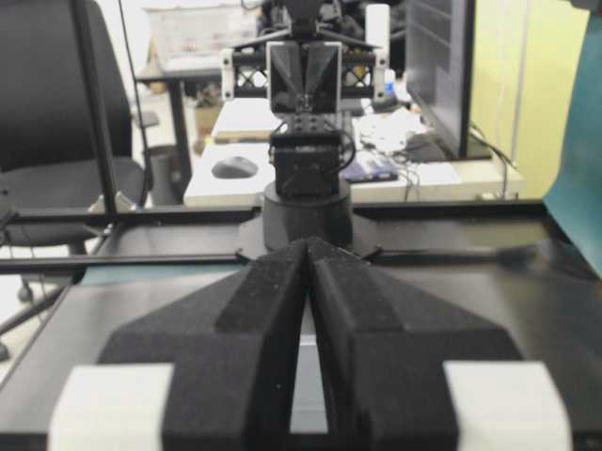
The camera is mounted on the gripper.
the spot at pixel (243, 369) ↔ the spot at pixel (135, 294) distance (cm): 69.2
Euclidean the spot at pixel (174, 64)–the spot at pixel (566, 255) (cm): 146.9
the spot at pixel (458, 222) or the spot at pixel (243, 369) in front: spot at pixel (243, 369)
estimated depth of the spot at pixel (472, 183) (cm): 113.4
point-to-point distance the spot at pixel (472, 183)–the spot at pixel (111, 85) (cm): 102.4
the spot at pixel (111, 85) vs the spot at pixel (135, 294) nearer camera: spot at pixel (135, 294)
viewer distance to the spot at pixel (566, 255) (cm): 79.7
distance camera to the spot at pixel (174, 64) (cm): 193.3
